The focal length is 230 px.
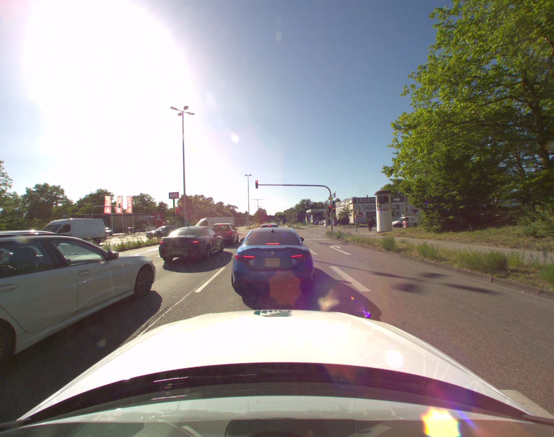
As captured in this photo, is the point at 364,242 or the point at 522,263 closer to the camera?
the point at 522,263

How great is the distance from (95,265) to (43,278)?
2.72ft

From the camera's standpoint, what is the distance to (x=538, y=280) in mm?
5196

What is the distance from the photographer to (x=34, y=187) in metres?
73.7

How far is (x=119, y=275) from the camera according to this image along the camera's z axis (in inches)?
157

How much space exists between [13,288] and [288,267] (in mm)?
3811

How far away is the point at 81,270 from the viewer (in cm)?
321

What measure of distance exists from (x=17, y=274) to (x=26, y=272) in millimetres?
102

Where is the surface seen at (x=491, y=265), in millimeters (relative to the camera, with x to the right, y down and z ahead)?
(5665, 1230, 6317)

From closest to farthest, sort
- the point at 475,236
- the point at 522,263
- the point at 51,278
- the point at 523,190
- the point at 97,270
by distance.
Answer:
the point at 51,278 → the point at 97,270 → the point at 522,263 → the point at 523,190 → the point at 475,236

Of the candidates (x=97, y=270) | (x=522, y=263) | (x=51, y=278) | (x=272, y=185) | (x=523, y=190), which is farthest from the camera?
(x=272, y=185)

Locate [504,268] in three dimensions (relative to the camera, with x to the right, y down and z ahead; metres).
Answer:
(6.01, 1.31, 6.32)

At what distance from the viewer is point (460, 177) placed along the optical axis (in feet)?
46.4

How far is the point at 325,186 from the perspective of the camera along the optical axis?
2501 cm

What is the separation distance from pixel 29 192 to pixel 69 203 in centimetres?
1032

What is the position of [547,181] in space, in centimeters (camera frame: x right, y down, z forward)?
(1266, -170, 1132)

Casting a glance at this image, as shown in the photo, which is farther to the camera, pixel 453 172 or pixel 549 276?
pixel 453 172

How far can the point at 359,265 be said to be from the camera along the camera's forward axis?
839cm

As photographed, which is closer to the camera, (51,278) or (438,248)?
(51,278)

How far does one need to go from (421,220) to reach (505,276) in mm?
12641

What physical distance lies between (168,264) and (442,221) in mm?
16036

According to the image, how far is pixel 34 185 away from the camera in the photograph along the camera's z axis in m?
74.8

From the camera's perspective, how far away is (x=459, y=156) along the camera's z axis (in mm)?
13357
